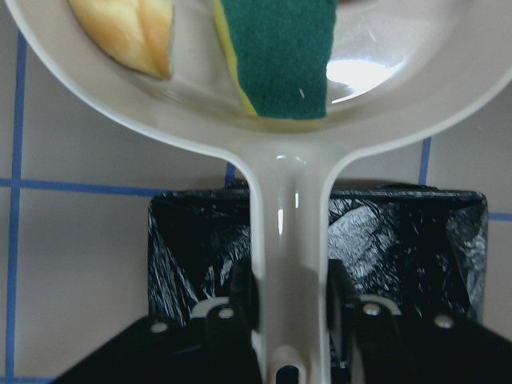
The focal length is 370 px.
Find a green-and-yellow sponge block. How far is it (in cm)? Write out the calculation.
Position in the image: (276, 42)
Opposite edges: (227, 59), (328, 59)
Size in pixels = 328 - 227 = 101 px
Real size ≈ 5.0 cm
Depth = focal length · real size / size in pixels = 370 · 5.0 / 101 = 18.3 cm
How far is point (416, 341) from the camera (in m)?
0.100
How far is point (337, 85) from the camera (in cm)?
19.8
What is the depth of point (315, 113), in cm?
19.3
